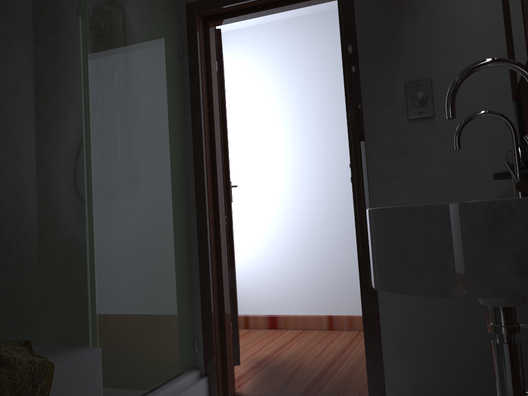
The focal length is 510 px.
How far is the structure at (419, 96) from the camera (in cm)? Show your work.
Edge pixels: (418, 80), (421, 117)
Actual size ≈ 16.0 cm
Size in the image = sqrt((421 - 418)^2 + (117 - 80)^2) = 37 px
Depth = focal length * actual size / size in the image = 510 * 16.0 / 37 = 220.5 cm
